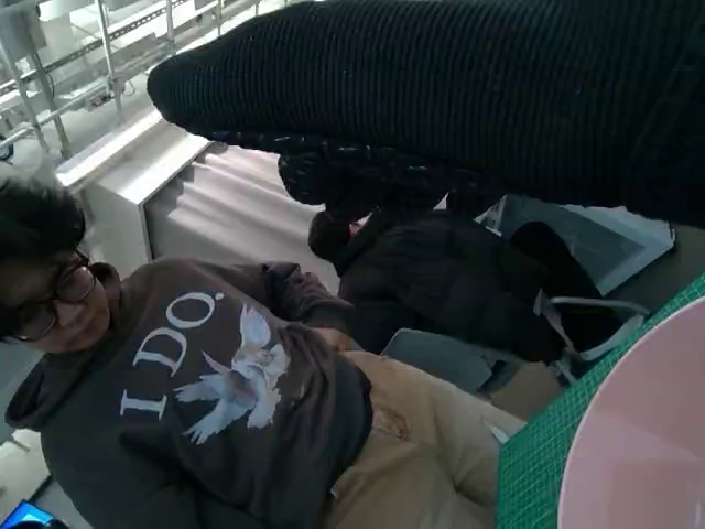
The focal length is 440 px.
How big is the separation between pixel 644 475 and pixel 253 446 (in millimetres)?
473

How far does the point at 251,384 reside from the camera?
24.61 inches

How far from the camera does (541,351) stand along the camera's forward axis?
4.004 feet

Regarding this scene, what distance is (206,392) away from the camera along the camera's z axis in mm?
599

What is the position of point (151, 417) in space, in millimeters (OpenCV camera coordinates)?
(-258, 199, 570)

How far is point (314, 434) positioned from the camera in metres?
0.627

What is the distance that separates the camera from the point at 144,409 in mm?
572

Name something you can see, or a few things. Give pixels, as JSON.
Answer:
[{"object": "glove", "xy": [464, 99]}]

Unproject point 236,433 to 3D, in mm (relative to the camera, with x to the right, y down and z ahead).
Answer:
(-155, 229, 594)

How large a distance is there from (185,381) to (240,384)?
0.240 ft

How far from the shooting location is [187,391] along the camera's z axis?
0.592 meters

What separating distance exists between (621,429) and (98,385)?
59.7 centimetres

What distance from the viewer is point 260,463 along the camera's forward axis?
1.929 ft

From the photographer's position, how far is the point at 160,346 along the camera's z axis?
61.7cm

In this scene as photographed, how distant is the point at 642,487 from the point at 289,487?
0.466 metres
